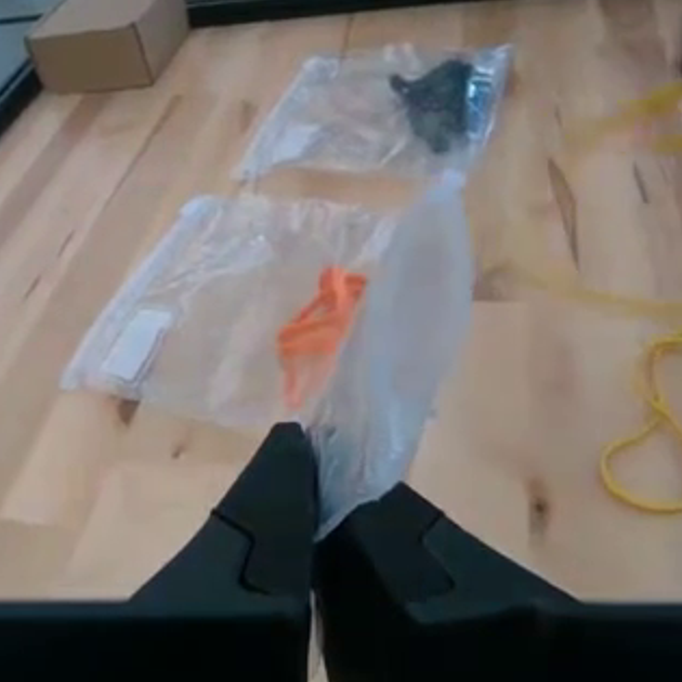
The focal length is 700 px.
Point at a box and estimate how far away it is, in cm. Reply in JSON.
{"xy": [102, 42], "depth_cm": 56.6}
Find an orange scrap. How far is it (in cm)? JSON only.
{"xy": [315, 332], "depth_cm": 34.8}
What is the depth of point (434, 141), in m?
0.434
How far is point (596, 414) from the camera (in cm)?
28.9
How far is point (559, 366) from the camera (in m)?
0.309
